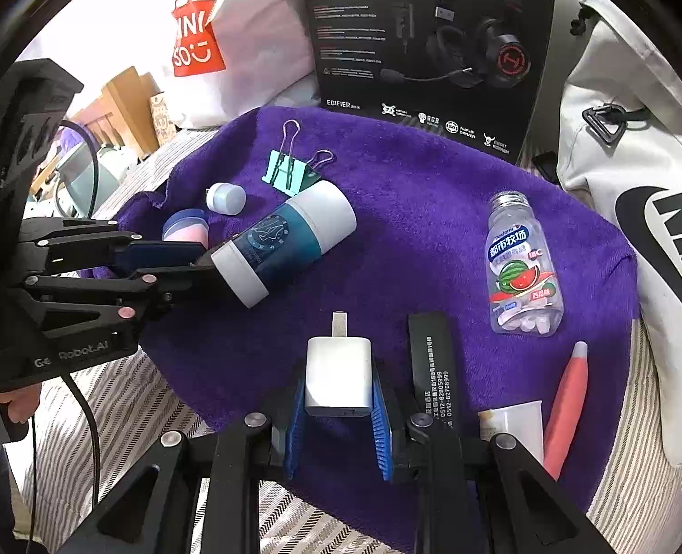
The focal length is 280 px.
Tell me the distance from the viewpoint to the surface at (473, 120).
18.8 centimetres or so.
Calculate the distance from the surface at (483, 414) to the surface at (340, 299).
Just about 8.9 centimetres.
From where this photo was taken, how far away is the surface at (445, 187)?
About 17.2 centimetres from the camera.
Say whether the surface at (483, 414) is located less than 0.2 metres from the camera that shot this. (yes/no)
Yes
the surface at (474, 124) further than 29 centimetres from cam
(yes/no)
No
